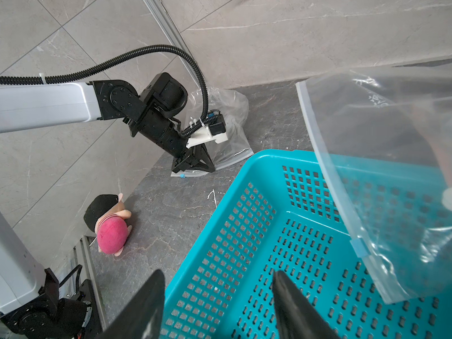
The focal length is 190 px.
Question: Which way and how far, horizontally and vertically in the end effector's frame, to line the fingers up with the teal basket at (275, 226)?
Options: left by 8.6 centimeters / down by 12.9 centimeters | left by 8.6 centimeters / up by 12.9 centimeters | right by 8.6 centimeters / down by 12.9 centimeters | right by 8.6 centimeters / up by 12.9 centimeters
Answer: right by 8.6 centimeters / down by 12.9 centimeters

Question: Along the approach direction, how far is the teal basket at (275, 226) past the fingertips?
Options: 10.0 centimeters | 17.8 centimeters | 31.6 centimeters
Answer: 17.8 centimeters

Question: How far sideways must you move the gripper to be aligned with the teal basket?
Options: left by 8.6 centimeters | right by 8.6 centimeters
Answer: right by 8.6 centimeters

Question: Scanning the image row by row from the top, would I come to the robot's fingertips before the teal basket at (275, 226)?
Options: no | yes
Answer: no

